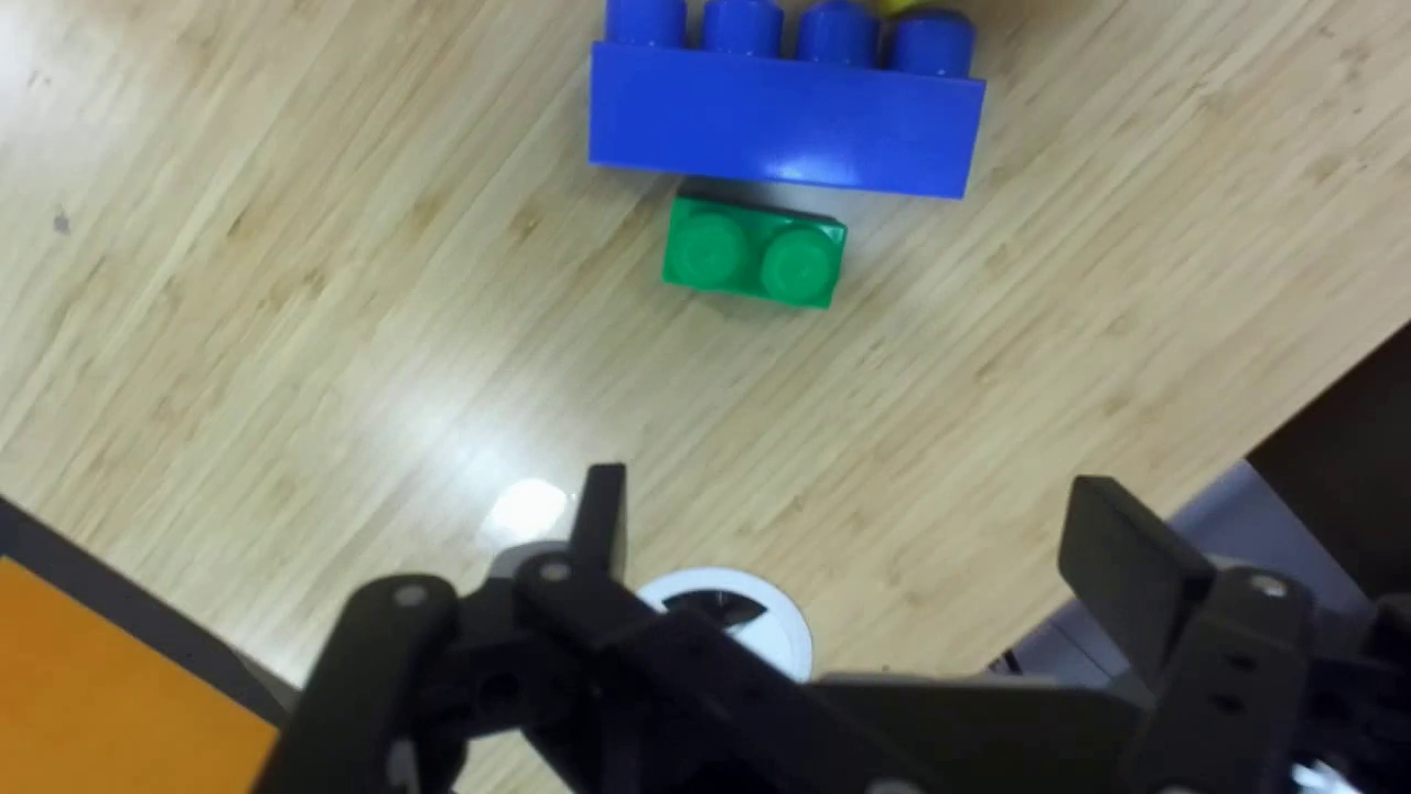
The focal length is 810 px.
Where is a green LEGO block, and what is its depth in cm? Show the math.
Location: (742, 251)
Endpoints: (668, 238), (839, 267)
Size in pixels = √((839 − 668)² + (267 − 238)²) = 173 px
Actual size ≈ 5.8 cm
Distance = focal length × actual size / size in pixels = 810 × 5.8 / 173 = 27.2 cm
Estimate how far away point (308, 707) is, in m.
0.087
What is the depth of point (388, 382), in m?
0.319
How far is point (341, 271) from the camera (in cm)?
30.4
